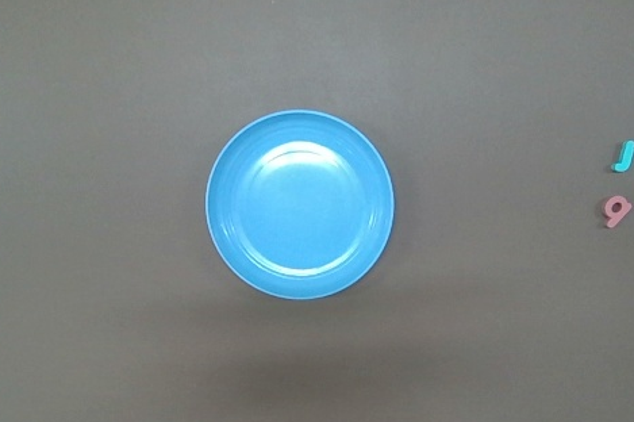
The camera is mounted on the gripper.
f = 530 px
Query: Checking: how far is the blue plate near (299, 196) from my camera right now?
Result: approx. 56.4 cm
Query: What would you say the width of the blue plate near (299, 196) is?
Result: approx. 19.7 cm
